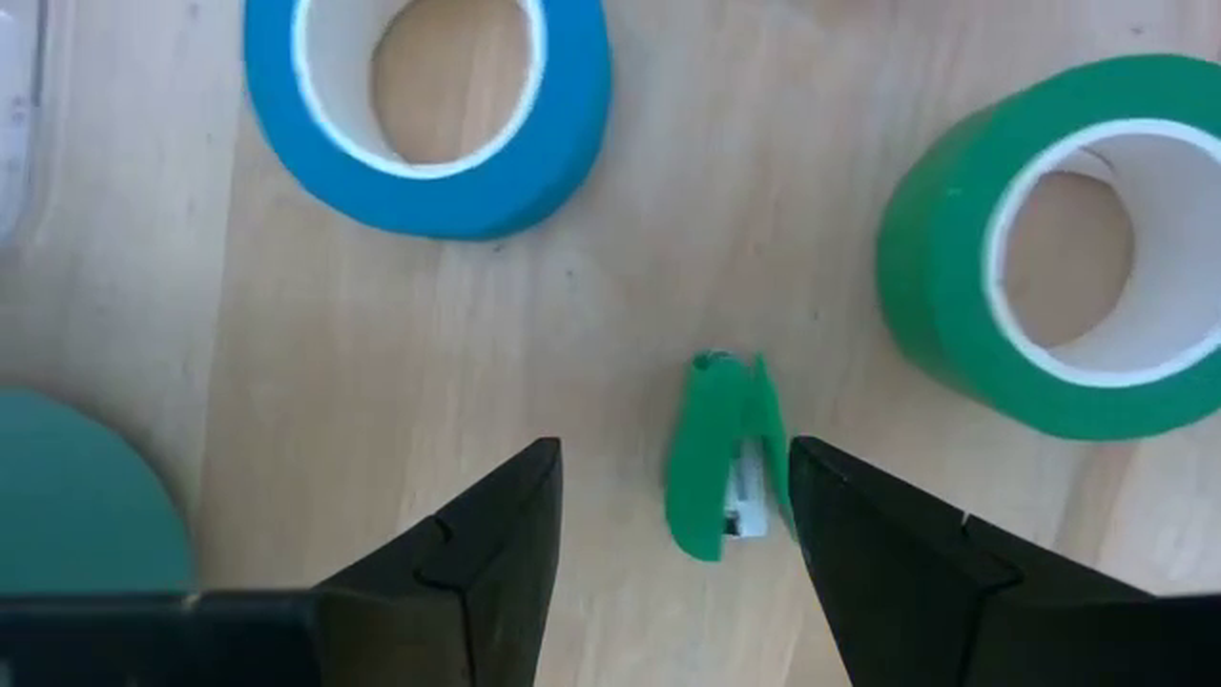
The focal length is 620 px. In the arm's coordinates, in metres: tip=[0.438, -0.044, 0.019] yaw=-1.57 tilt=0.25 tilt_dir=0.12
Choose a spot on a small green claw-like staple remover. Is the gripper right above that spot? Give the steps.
Small green claw-like staple remover: pixel (724, 458)
Going straight down, the gripper lands at: (669, 442)
Gap right in the picture ≈ 0.010 m
Gap up in the picture ≈ -0.001 m
Picture right, in the arm's axes = (cos(yaw), sin(yaw)) = (cos(-1.57), sin(-1.57)) = (0.001, -1.000)
Picture up, in the arm's axes = (-sin(yaw), cos(yaw)) = (1.000, 0.001)
Move = gap right × picture right + gap up × picture up = 0.010 × (0.001, -1.000) + (-0.001) × (1.000, 0.001) = (-0.001, -0.010) m
Target = tip + move = (0.438, -0.044) + (-0.001, -0.010) = (0.437, -0.054) m
Distance to move = √((-0.001)² + (-0.010)²) = 0.010 m
Lined up (within 0.02 m)? 0.010 < 0.02, so yes
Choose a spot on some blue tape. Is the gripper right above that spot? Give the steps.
Blue tape: pixel (430, 86)
Going straight down, the gripper lands at: (669, 442)
Gap right in the picture ≈ -0.049 m
Gap up in the picture ≈ 0.072 m
Picture right, in the arm's axes = (cos(yaw), sin(yaw)) = (cos(-1.57), sin(-1.57)) = (0.001, -1.000)
Picture up, in the arm's axes = (-sin(yaw), cos(yaw)) = (1.000, 0.001)
Move = gap right × picture right + gap up × picture up = -0.049 × (0.001, -1.000) + 0.072 × (1.000, 0.001) = (0.072, 0.049) m
Target = tip + move = (0.438, -0.044) + (0.072, 0.049) = (0.510, 0.005) m
Distance to move = √(0.072² + 0.049²) = 0.087 m
Lined up (within 0.02 m)? 0.087 ≥ 0.02, so no
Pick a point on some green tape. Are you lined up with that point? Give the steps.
Green tape: pixel (1059, 250)
Going straight down, the gripper lands at: (669, 442)
Gap right in the picture ≈ 0.078 m
Gap up in the picture ≈ 0.038 m
Picture right, in the arm's axes = (cos(yaw), sin(yaw)) = (cos(-1.57), sin(-1.57)) = (0.001, -1.000)
Picture up, in the arm's axes = (-sin(yaw), cos(yaw)) = (1.000, 0.001)
Move = gap right × picture right + gap up × picture up = 0.078 × (0.001, -1.000) + 0.038 × (1.000, 0.001) = (0.038, -0.078) m
Target = tip + move = (0.438, -0.044) + (0.038, -0.078) = (0.476, -0.122) m
Distance to move = √(0.038² + (-0.078)²) = 0.087 m
Lined up (within 0.02 m)? 0.087 ≥ 0.02, so no
